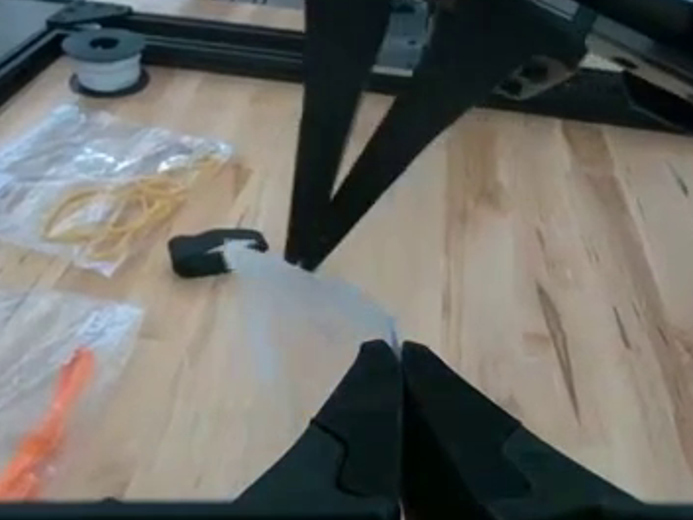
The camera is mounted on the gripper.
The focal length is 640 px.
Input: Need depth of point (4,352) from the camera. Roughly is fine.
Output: 0.32 metres
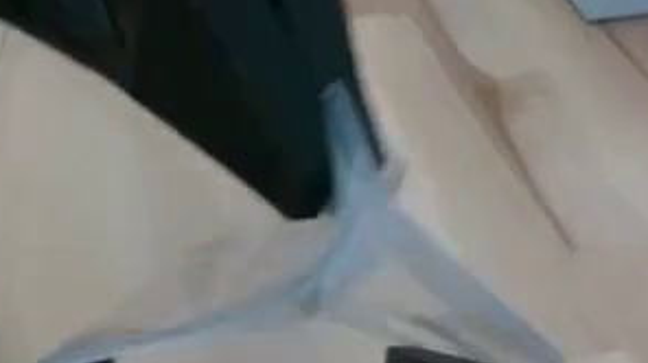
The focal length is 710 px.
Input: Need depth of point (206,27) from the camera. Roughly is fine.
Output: 0.09 metres
